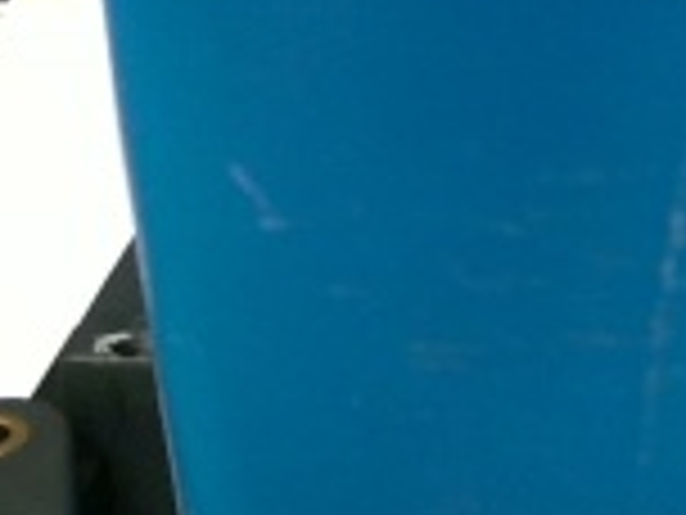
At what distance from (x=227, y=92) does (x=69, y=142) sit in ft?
1.317

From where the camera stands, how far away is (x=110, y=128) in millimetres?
440

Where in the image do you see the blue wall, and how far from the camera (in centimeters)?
(588,214), 4.6 centimeters

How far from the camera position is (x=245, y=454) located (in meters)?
0.059

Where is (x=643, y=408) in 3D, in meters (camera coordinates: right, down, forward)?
(0.016, 0.008, 0.051)

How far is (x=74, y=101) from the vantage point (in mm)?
457

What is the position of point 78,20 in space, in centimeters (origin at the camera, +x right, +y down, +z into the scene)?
(-14.2, -12.8, 52.7)

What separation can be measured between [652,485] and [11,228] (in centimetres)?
36.0

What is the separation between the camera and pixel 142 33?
49mm

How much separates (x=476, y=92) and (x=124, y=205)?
365 mm

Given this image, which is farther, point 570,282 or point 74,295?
point 74,295

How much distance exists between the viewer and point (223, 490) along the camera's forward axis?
6.2 centimetres

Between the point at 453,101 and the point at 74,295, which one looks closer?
the point at 453,101

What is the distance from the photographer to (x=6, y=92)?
46.2 centimetres

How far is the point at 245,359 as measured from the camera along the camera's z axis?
0.181 ft

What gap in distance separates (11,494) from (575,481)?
4.0 centimetres

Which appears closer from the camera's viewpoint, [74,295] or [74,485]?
[74,485]

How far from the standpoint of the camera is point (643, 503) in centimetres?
5.4
